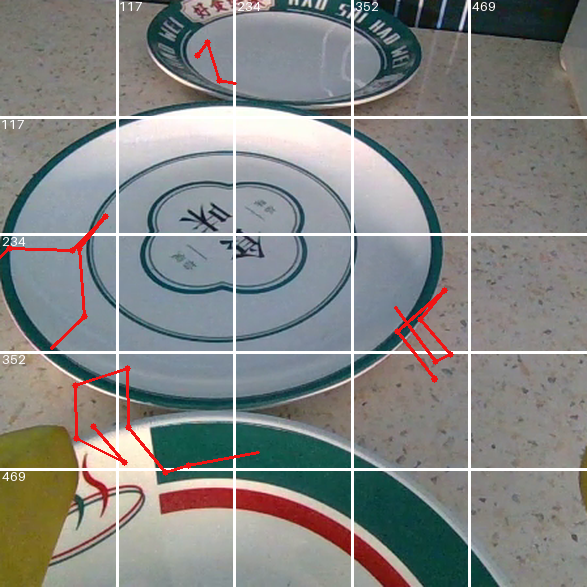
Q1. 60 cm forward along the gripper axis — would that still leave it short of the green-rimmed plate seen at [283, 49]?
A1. no

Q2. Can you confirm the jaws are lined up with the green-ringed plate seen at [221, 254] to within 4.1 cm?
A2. no

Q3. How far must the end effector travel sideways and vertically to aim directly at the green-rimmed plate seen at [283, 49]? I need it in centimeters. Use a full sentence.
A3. Aiming the tool tip at the green-rimmed plate seen at [283, 49] without moving forward requires 3.2 cm left and 5.1 cm up.

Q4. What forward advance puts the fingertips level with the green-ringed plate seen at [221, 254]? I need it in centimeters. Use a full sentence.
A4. The forward distance from the fingertips along the approach axis to the green-ringed plate seen at [221, 254] is 13.5 cm.

